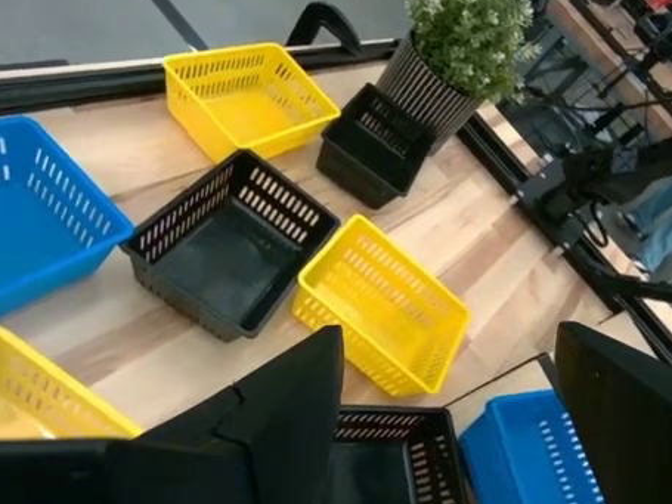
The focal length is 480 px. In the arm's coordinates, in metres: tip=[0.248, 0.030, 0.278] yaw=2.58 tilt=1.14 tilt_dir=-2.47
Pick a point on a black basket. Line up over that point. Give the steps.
Black basket: pixel (220, 250)
Going straight down, the gripper lands: below the image
Error right in the image ≈ -0.011 m
Error up in the image ≈ 0.222 m
Image right, in the arm's axes = (cos(yaw), sin(yaw)) = (cos(2.58), sin(2.58)) = (-0.846, 0.533)
Image up, in the arm's axes = (-sin(yaw), cos(yaw)) = (-0.533, -0.846)
Move = error right × image right + error up × image up = -0.011 × (-0.846, 0.533) + 0.222 × (-0.533, -0.846) = (-0.109, -0.194) m
New position = tip + move = (0.248, 0.030) + (-0.109, -0.194) = (0.139, -0.164) m
Distance to move = √((-0.109)² + (-0.194)²) = 0.223 m
Lined up already (within 0.02 m)? 0.223 ≥ 0.02, so no
